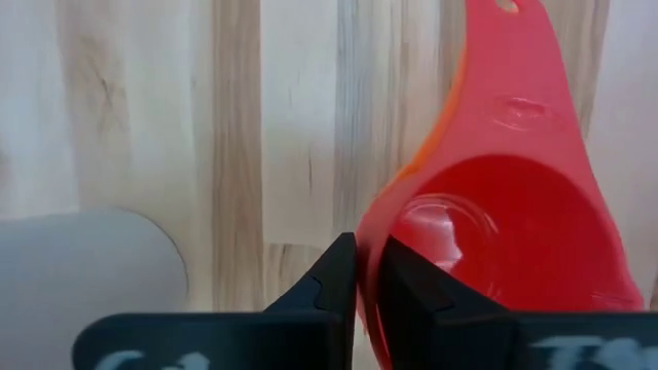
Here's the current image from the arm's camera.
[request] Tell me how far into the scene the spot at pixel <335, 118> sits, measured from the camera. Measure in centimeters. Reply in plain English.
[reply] The range from the camera to the spot at pixel <335, 118> is 18.5 cm.
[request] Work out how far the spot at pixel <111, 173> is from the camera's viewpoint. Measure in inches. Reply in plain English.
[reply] The range from the camera to the spot at pixel <111, 173> is 8.5 in.
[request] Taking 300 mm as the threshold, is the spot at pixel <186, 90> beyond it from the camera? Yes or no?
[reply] no
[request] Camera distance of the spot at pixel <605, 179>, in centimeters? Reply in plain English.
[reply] The camera sees the spot at pixel <605, 179> at a depth of 16.5 cm.
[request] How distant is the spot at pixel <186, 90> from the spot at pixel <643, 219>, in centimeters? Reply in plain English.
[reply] The distance of the spot at pixel <643, 219> from the spot at pixel <186, 90> is about 25.6 cm.
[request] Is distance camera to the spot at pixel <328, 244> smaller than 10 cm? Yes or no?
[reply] no
